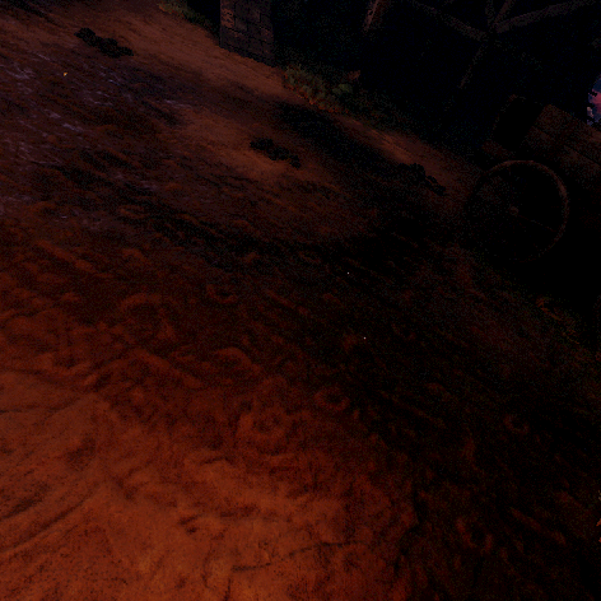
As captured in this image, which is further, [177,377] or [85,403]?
[177,377]

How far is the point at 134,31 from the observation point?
6.27 metres

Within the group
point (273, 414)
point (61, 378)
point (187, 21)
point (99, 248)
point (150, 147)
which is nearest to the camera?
point (61, 378)

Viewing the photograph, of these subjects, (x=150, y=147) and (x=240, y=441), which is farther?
(x=150, y=147)

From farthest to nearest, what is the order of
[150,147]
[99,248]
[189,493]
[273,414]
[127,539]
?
[150,147]
[99,248]
[273,414]
[189,493]
[127,539]

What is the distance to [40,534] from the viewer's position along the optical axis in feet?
4.99

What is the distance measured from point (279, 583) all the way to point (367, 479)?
0.65m

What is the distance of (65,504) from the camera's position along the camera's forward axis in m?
1.62

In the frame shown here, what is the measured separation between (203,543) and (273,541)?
29 cm

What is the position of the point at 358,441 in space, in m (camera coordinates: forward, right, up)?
(2.26, 0.32, -0.77)

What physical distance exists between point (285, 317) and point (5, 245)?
5.54 feet

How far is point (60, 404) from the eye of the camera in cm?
188

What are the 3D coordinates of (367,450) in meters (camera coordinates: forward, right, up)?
(2.24, 0.37, -0.81)

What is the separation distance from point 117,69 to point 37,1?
6.91 ft

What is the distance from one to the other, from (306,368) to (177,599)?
50.1 inches

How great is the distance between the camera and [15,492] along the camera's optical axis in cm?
160

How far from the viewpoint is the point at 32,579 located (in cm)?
144

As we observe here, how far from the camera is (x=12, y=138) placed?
125 inches

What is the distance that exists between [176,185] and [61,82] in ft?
6.34

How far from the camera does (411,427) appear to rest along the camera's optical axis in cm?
247

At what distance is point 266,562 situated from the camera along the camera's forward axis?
170 cm

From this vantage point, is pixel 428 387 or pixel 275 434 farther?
pixel 428 387

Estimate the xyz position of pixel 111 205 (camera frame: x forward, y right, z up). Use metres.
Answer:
(3.00, -1.36, 0.70)
